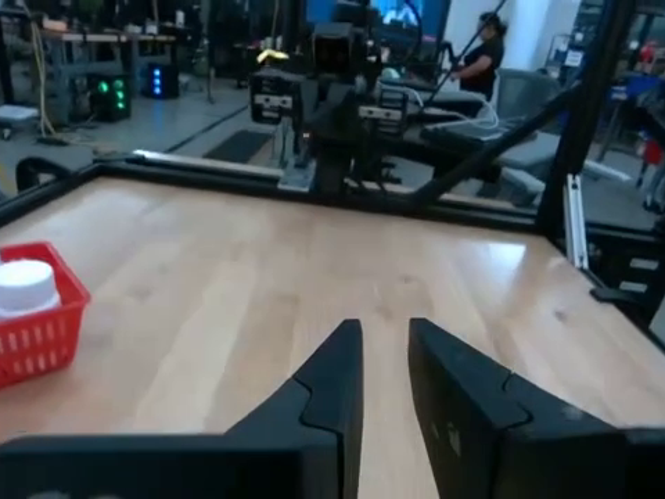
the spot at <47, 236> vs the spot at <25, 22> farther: The spot at <25, 22>.
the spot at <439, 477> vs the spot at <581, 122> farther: The spot at <581, 122>.
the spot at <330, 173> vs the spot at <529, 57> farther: The spot at <529, 57>.
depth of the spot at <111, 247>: 51 centimetres.
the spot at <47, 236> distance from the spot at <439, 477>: 56 centimetres.
